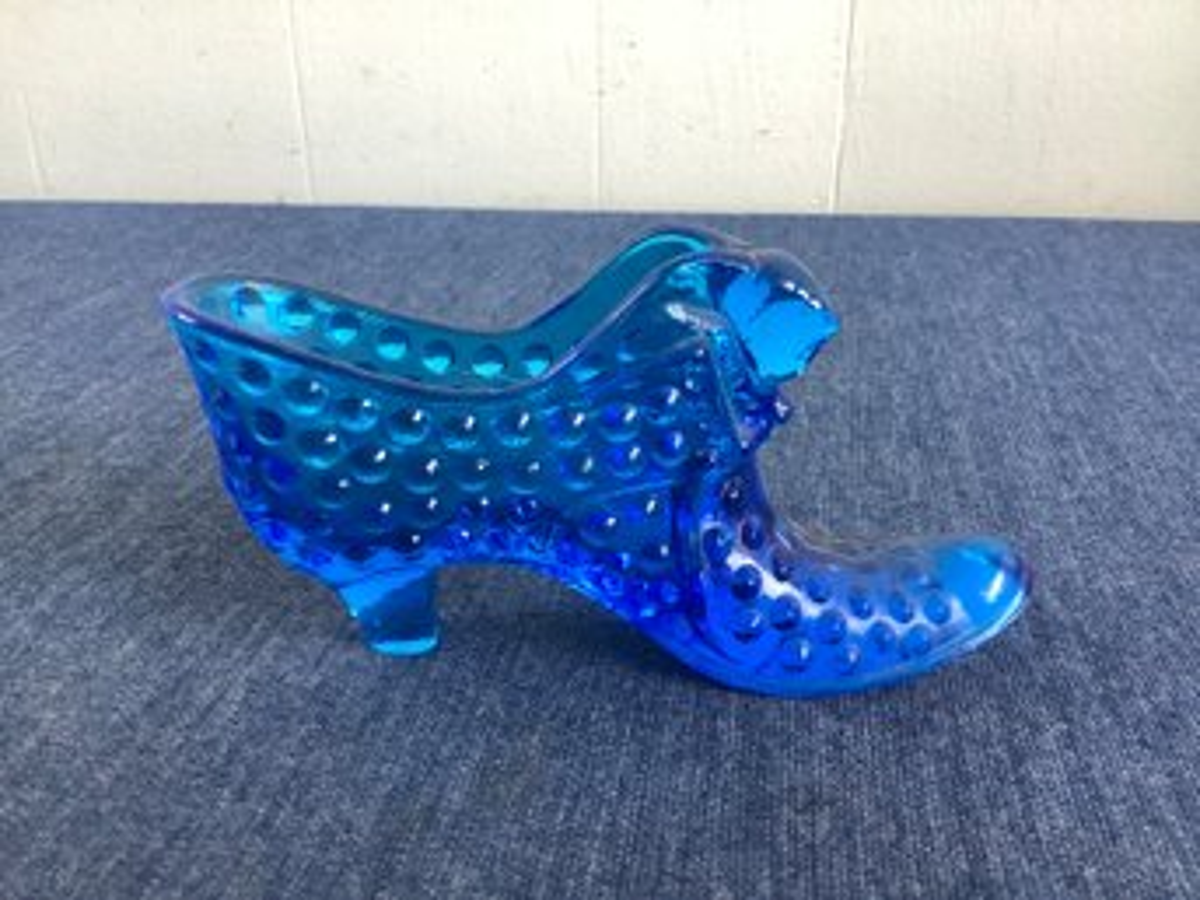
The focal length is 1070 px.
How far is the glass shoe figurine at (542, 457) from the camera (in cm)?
18.6
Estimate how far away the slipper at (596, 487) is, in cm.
18.6
